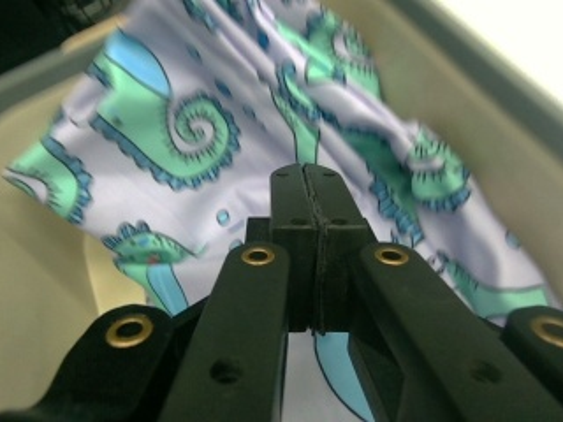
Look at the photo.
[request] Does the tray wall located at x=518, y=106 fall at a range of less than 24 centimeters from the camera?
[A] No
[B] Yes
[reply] B
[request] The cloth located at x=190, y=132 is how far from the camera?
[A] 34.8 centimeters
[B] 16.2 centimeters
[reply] B
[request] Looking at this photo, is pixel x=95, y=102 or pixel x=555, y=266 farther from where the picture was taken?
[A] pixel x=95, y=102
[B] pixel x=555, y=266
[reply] A
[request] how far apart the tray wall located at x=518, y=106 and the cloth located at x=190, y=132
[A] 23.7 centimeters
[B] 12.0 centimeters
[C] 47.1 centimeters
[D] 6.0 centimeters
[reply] B
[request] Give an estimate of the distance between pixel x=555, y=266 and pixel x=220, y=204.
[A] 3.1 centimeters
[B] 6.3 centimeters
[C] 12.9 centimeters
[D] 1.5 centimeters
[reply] C
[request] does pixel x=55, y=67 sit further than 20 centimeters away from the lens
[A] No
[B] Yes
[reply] A
